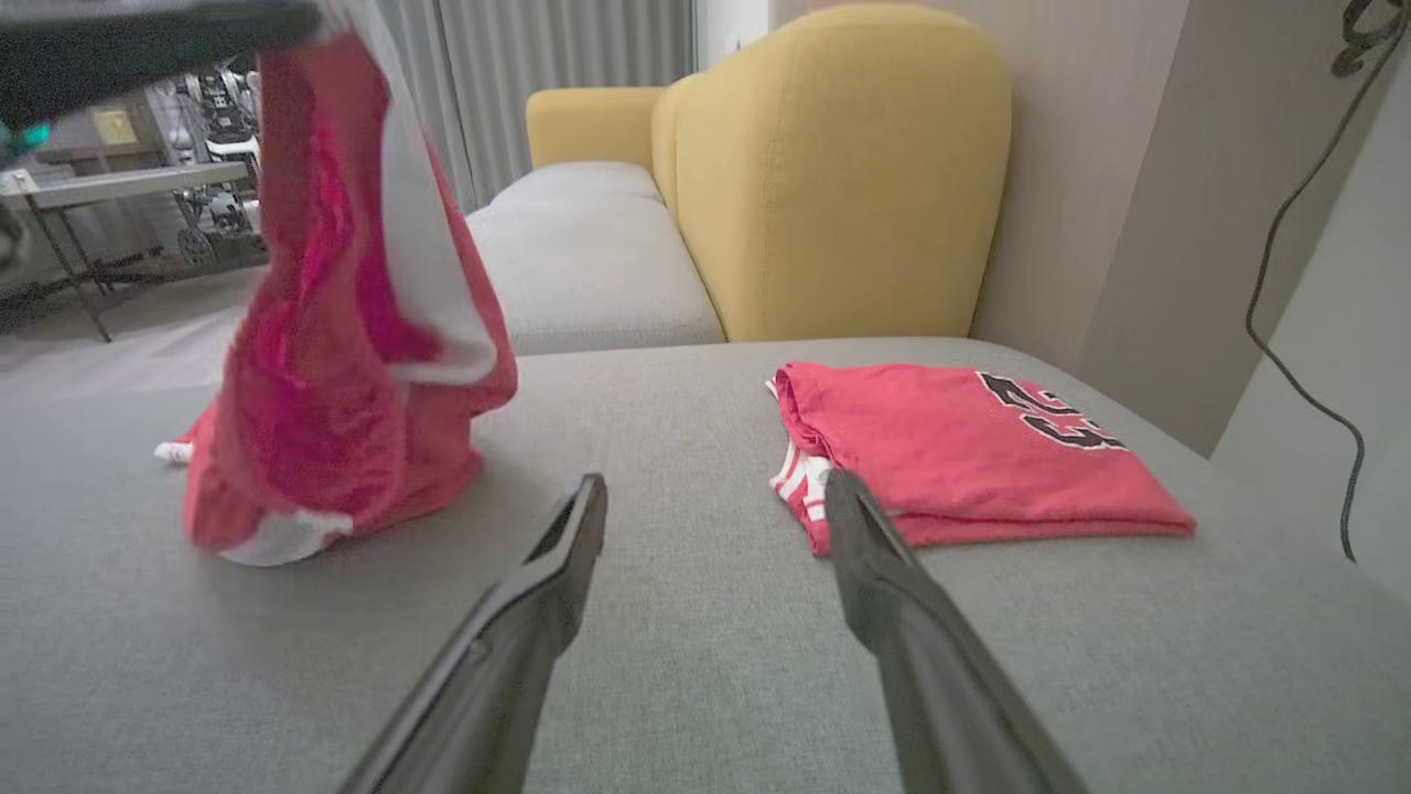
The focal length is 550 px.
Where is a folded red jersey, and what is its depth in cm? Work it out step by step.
Position in the image: (969, 452)
Opposite edges: (784, 460), (1120, 441)
Apparent size = sqrt((1120 - 784)^2 + (460 - 441)^2) = 337 px
Actual size ≈ 21.5 cm
Depth = focal length * actual size / apparent size = 550 * 21.5 / 337 = 35.1 cm
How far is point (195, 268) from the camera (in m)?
2.31
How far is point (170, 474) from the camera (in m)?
0.35
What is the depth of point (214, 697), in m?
0.22
